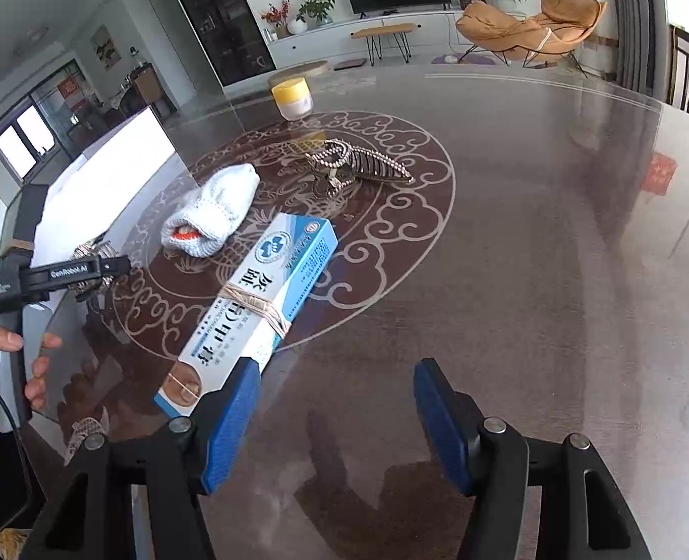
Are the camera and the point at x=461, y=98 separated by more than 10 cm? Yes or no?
yes

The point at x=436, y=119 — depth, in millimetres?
289 mm

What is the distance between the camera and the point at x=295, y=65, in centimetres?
255.0 cm

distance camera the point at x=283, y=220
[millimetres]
201 mm

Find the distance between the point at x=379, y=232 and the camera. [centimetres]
20.8 cm

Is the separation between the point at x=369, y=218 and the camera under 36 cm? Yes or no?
yes

